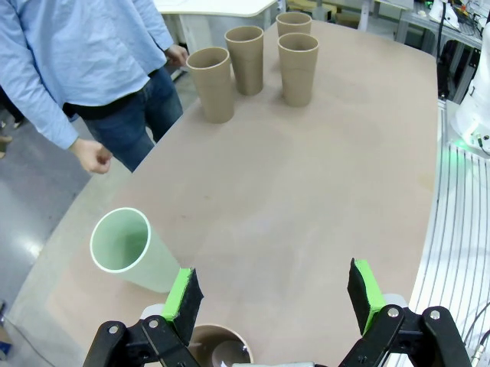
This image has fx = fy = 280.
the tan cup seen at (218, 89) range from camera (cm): 54.7
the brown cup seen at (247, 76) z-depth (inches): 24.5
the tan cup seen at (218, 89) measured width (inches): 2.9
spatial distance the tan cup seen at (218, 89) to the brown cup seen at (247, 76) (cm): 11.3
